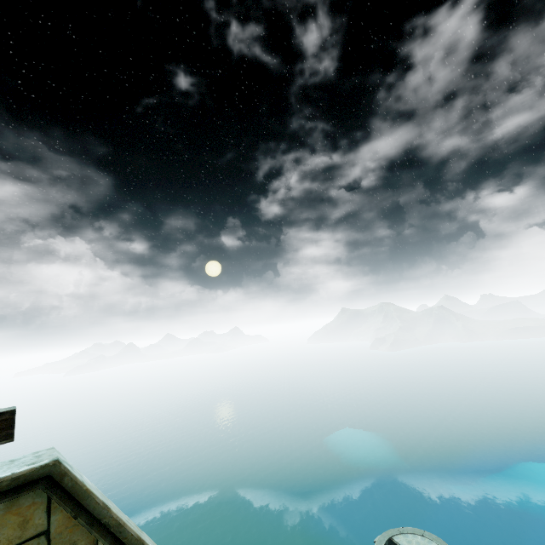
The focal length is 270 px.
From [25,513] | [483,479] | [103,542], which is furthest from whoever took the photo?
[483,479]

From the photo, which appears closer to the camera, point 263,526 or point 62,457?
point 62,457

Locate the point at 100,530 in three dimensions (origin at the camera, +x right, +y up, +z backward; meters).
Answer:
(-2.66, -3.99, -4.21)

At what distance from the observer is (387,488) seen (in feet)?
226

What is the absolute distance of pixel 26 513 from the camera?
3.77 m

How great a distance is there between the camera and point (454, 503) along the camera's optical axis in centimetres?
5838

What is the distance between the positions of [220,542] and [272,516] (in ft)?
43.4

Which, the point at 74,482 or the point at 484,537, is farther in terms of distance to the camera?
the point at 484,537

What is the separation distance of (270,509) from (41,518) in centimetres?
8799

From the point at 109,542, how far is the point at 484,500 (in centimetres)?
8331

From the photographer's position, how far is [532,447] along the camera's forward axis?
74688 millimetres

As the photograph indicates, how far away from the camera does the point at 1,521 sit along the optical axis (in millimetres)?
3605

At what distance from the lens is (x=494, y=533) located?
51969 mm

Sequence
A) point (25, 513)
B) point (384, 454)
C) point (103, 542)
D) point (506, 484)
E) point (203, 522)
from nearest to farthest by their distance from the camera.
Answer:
point (25, 513)
point (103, 542)
point (506, 484)
point (203, 522)
point (384, 454)

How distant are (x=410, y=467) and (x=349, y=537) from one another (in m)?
26.2

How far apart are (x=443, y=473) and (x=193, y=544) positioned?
64213mm

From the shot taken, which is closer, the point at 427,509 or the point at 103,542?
the point at 103,542

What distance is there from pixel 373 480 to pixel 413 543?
56.1 m

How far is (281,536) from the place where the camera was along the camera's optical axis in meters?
61.0

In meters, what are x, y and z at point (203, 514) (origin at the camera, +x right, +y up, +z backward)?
(-17.72, -61.85, -69.56)

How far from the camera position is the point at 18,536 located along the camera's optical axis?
3.67 m

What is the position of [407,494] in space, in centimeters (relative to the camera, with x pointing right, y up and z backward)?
(3244, -5332, -6550)

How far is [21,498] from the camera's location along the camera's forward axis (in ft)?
12.4
